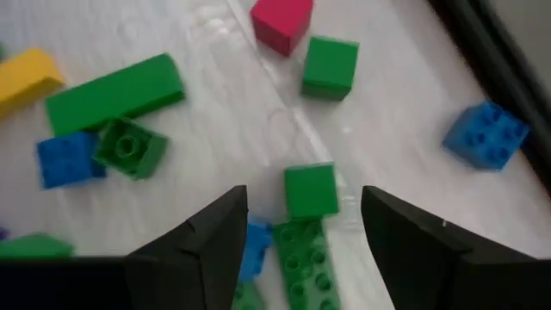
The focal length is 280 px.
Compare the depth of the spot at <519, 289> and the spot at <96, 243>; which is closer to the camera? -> The spot at <519, 289>
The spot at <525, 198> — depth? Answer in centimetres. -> 18.8 cm
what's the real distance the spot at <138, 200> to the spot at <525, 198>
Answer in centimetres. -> 26.7 cm
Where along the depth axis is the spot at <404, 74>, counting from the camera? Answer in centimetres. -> 19.7 cm
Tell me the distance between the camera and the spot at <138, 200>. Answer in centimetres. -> 19.7 cm
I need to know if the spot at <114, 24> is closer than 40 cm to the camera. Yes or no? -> Yes
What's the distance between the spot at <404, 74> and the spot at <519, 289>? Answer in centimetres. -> 18.0 cm
